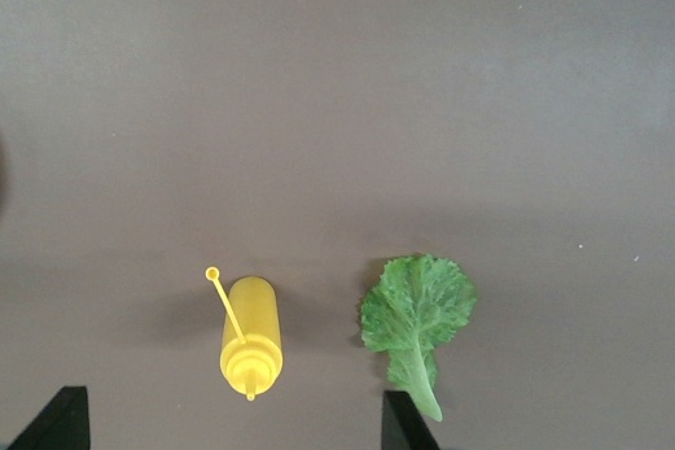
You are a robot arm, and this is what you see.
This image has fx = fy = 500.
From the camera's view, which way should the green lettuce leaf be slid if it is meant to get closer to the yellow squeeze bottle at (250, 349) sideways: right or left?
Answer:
left
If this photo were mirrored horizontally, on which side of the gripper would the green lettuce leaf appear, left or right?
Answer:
left
